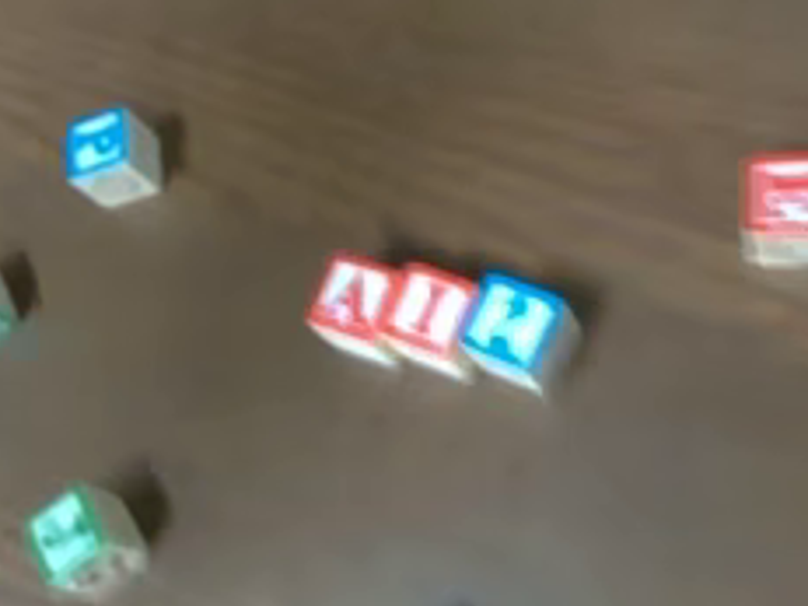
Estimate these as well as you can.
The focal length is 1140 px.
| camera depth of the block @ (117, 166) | 19.1 inches |
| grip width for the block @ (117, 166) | 1.5 inches |
